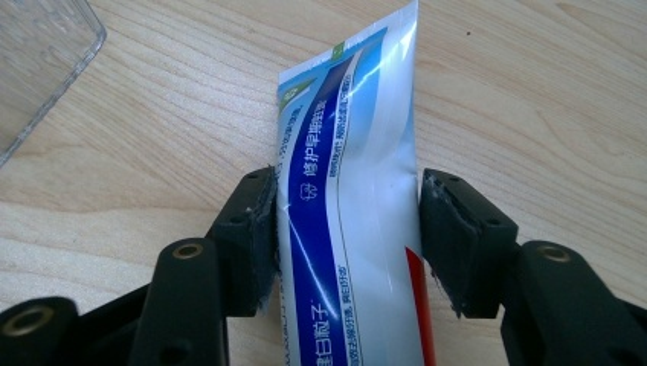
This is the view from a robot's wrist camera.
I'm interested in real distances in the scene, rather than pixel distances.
How far off is point 284,316 from point 318,252? Answer: The segment joining point 318,252 and point 284,316 has a length of 1.8 cm.
Along the viewing direction, how far away is point 444,54? Answer: Measured from the camera, point 444,54 is 14.4 cm away.
What depth does the camera see point 284,316 at? Answer: Point 284,316 is at a depth of 8.1 cm.
Give me the direct distance from point 630,87 to point 444,54. Answer: A string stretched from point 630,87 to point 444,54 would measure 8.7 cm.
From the camera, how far is point 525,101? Answer: The z-distance from the camera to point 525,101 is 14.1 cm.
